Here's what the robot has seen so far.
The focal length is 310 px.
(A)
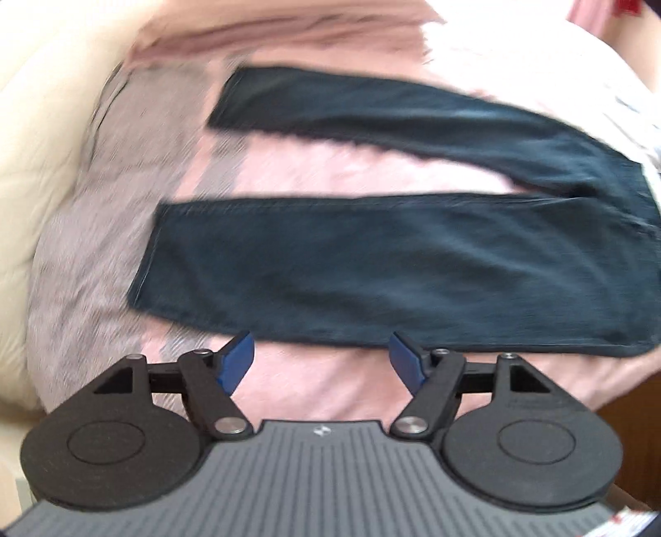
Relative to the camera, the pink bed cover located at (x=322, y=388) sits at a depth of 30.6 cm.
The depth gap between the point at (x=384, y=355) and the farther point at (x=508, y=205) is 6.2 cm.
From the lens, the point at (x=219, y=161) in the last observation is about 43.6 cm away.
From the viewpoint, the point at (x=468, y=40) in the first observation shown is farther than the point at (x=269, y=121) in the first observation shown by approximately 13.3 cm.
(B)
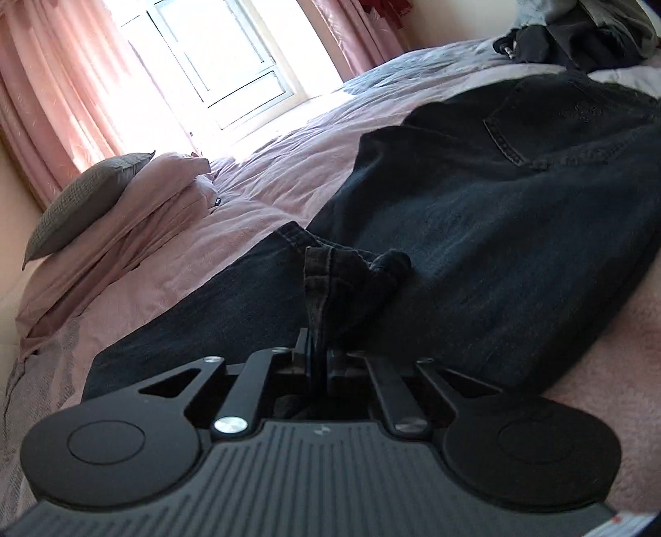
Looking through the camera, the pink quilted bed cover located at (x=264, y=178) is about 62.0 cm away.
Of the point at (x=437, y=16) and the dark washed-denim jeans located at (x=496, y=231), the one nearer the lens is the dark washed-denim jeans located at (x=496, y=231).
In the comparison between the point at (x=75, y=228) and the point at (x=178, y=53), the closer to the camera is the point at (x=75, y=228).
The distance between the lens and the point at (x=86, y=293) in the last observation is 60.6 cm.
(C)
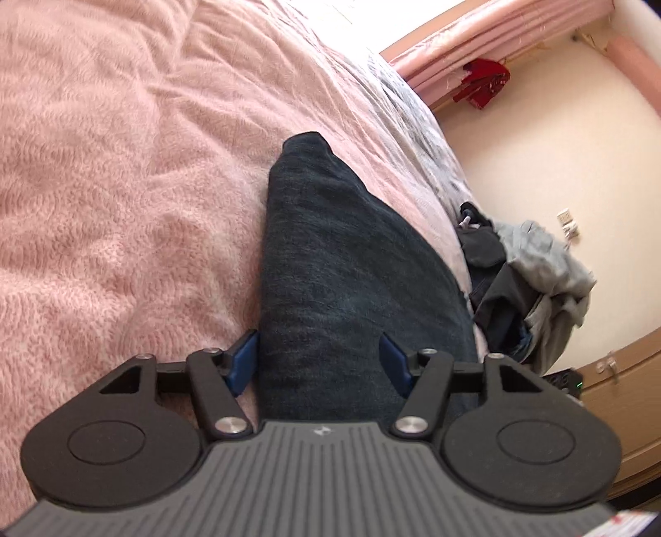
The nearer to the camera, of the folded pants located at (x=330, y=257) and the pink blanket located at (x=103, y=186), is the pink blanket.
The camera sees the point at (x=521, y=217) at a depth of 160.2 cm.
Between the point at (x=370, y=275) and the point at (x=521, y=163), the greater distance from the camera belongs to the point at (x=521, y=163).
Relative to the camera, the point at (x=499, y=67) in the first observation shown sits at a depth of 54.1 cm.
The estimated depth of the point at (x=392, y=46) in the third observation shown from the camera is 156.7 cm.
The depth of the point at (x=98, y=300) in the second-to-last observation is 59.0 cm.
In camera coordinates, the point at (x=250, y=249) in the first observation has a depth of 36.5 cm.
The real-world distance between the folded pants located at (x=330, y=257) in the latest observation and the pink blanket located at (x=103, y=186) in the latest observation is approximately 13.3 cm.
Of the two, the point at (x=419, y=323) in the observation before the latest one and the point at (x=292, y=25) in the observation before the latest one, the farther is the point at (x=292, y=25) in the observation before the latest one.
